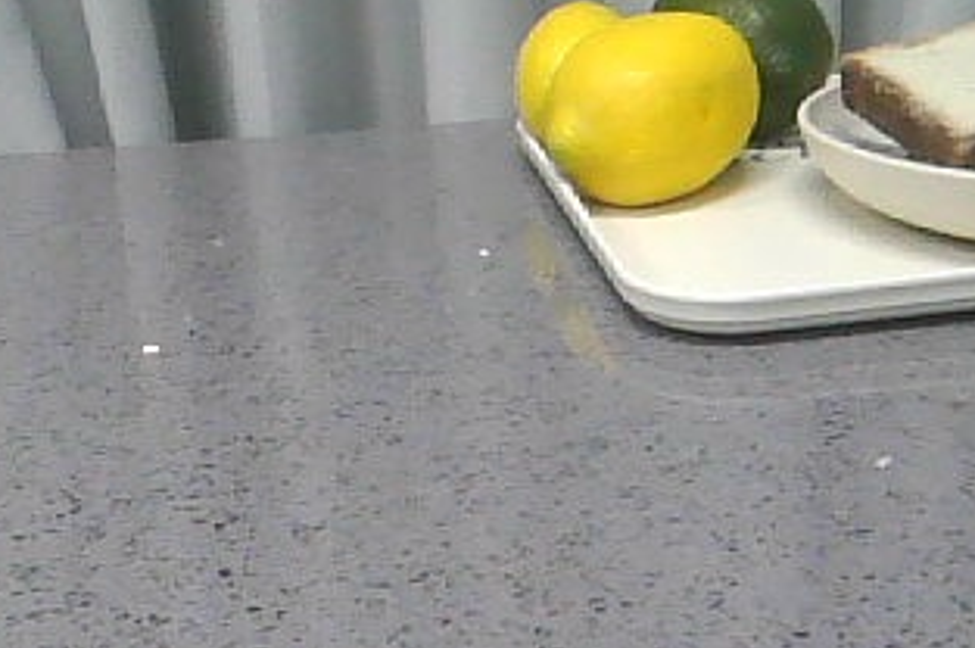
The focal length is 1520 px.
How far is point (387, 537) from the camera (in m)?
0.324
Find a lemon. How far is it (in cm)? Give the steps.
Pixel: (652, 104)
Opposite edges: (540, 109), (755, 109)
Size in the image = 755 - 540 = 215 px
Actual size ≈ 7.4 cm
Depth = focal length · actual size / size in the image = 1520 · 7.4 / 215 = 52.3 cm
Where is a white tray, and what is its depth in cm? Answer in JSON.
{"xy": [770, 250], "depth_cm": 48.3}
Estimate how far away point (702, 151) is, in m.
0.519
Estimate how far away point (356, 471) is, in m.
0.357
